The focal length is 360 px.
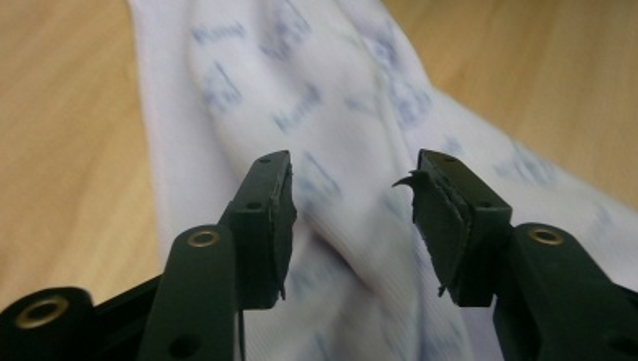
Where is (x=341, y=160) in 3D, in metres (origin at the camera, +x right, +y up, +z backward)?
(0.009, 0.008, -0.145)

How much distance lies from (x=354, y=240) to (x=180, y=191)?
0.082 meters

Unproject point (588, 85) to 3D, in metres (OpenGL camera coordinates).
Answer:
(0.160, 0.056, -0.204)

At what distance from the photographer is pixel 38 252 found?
147 mm

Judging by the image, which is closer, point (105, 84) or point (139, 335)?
point (139, 335)

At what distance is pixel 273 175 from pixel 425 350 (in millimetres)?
78

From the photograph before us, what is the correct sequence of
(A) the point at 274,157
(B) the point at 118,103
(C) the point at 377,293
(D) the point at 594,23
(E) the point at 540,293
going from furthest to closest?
(D) the point at 594,23, (B) the point at 118,103, (C) the point at 377,293, (A) the point at 274,157, (E) the point at 540,293

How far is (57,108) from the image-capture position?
18.3 cm

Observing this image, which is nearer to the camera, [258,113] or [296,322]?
[296,322]

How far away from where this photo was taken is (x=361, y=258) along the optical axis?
0.415 feet

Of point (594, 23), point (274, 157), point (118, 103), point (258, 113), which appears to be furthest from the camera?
point (594, 23)

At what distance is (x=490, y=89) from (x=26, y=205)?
0.780 ft

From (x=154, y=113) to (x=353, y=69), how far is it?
10.1cm

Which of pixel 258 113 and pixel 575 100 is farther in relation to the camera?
pixel 575 100

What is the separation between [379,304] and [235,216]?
0.072 metres

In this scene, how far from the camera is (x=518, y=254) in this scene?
0.068 m

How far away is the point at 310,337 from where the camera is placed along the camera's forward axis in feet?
0.392

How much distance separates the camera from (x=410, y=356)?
11.0 cm

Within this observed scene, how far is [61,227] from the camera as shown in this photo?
152 mm

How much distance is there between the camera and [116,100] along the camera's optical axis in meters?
0.187

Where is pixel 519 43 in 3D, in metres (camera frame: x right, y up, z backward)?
(0.128, 0.087, -0.221)

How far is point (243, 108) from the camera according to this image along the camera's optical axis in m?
0.158
